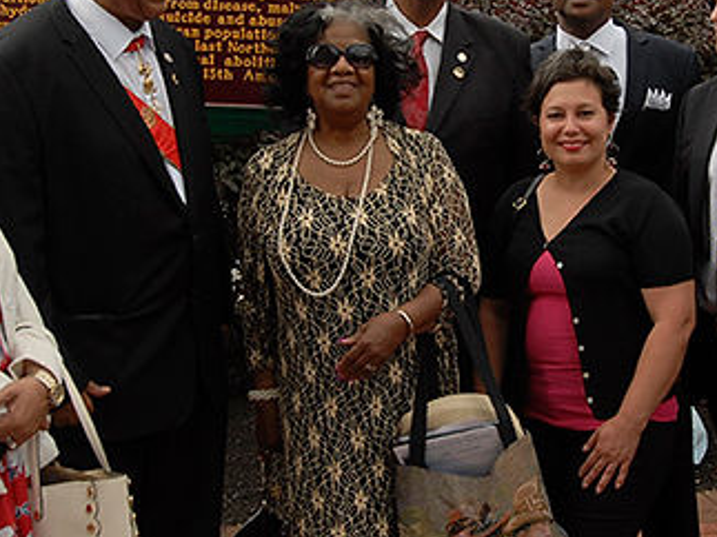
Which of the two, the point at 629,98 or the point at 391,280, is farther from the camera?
the point at 629,98

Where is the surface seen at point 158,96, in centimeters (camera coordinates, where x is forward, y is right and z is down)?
(335, -61, -53)

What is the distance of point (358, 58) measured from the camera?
3.19m

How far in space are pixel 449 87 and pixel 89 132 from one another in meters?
1.29

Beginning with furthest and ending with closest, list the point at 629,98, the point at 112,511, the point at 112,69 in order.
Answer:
the point at 629,98
the point at 112,69
the point at 112,511

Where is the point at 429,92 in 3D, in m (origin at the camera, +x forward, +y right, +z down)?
(3.86, 0.26, -0.64)

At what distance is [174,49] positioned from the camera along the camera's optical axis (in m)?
3.48

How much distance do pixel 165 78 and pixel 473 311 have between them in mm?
1197

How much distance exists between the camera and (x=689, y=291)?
10.3ft

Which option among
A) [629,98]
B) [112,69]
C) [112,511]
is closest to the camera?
[112,511]

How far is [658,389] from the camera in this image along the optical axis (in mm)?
3131

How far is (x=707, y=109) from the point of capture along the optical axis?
359 centimetres

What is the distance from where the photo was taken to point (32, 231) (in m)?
3.10

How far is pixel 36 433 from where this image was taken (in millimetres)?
2677

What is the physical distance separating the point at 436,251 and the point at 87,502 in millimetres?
1208

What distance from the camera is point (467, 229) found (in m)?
3.31

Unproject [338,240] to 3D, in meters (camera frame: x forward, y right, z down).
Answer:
(3.14, -0.06, -0.08)

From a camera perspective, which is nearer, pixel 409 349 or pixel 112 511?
pixel 112 511

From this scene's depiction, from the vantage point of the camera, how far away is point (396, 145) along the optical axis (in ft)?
10.8

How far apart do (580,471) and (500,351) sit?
476 mm

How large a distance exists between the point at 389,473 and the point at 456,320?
502mm

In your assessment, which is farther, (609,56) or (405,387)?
(609,56)

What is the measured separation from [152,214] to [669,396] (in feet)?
5.47
